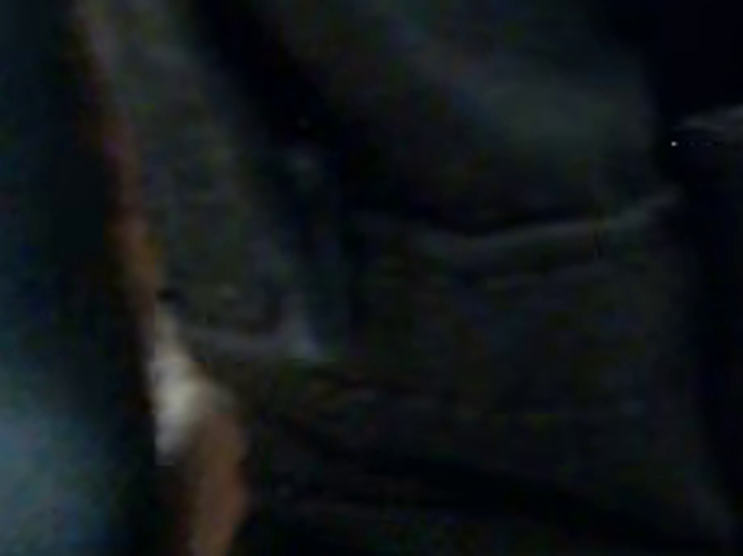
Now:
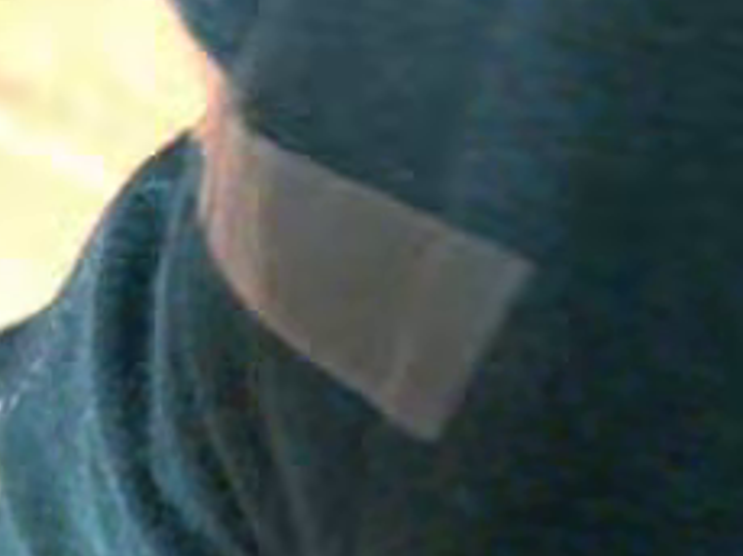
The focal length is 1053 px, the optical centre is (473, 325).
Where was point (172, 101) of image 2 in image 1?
out of view
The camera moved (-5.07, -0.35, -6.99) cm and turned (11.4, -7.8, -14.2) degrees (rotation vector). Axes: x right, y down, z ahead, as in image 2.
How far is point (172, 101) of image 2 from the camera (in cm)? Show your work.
In image 1: out of view, so can't triangulate
Estimated depth ≈ 21.8 cm
